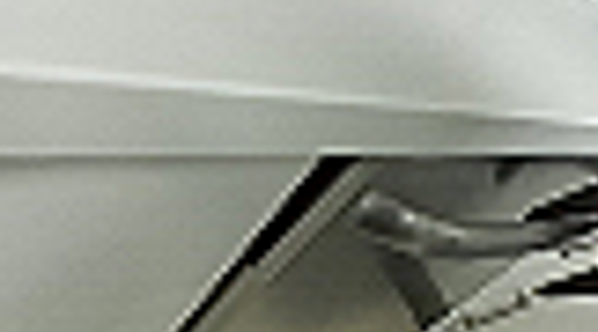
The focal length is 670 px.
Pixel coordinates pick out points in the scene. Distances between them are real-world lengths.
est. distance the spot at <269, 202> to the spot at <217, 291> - 122 millimetres
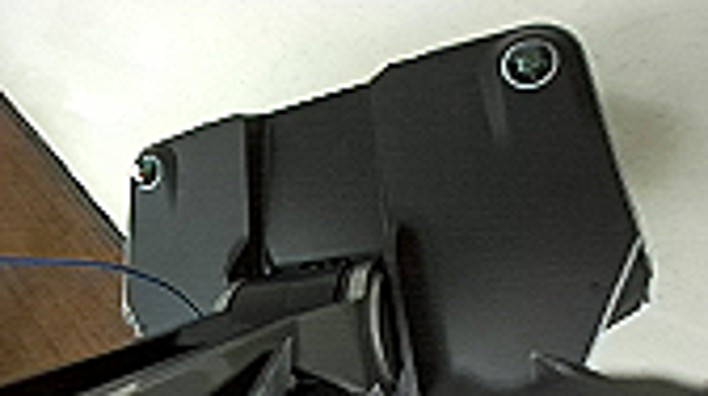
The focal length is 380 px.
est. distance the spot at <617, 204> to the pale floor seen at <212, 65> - 861 millimetres
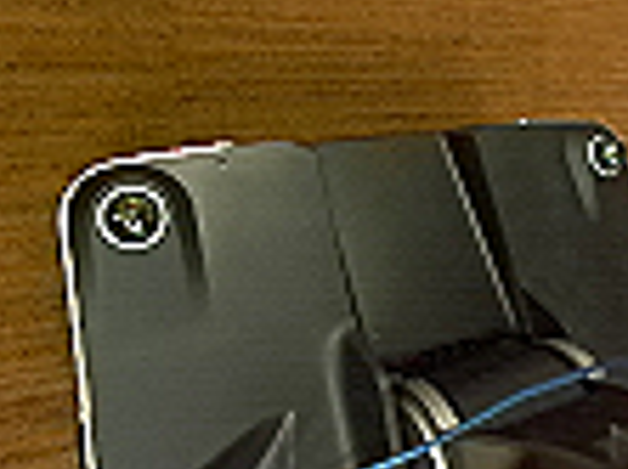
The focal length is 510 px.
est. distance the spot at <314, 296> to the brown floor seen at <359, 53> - 410 millimetres
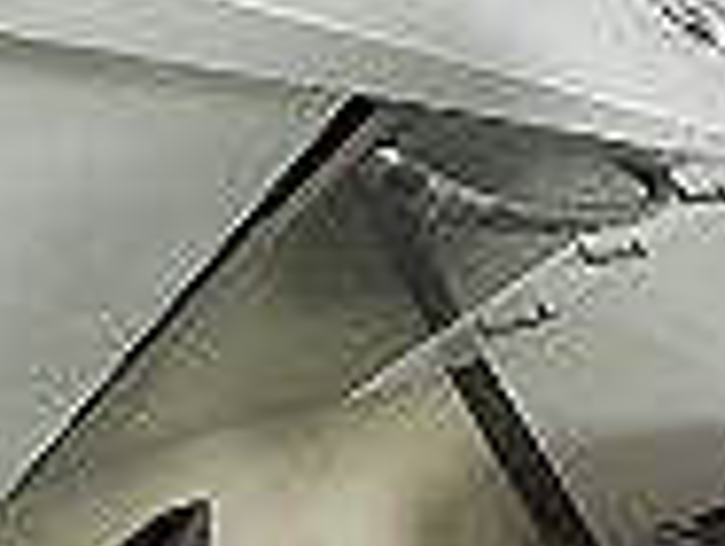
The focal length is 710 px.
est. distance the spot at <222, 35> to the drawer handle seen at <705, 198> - 1008 millimetres
